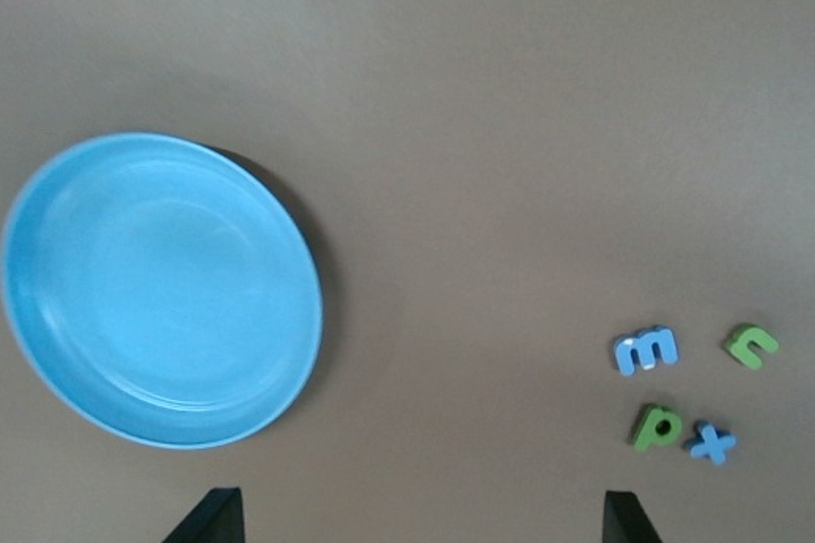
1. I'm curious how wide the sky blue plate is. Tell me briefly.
Somewhere near 19.8 centimeters.
